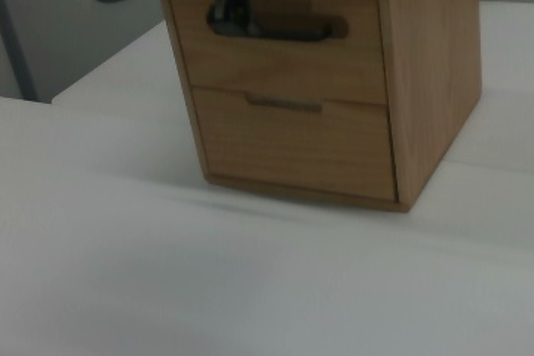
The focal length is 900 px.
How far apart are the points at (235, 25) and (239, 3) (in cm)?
3.5
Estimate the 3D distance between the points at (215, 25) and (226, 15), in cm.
2.5
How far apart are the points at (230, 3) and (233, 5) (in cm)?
0.4
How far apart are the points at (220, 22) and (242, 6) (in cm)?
4.3
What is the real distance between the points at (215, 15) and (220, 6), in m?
0.011
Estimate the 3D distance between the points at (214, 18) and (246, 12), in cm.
5.9
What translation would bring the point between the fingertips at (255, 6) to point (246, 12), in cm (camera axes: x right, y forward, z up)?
-0.5, -6.1, -1.9
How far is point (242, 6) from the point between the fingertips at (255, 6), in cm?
7.4
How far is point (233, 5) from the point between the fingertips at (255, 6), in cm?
7.5
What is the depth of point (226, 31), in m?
0.984
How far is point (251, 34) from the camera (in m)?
1.024
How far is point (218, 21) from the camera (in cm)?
94.8
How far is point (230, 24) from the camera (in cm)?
95.4
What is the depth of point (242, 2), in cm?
97.7
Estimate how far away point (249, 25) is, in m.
1.014
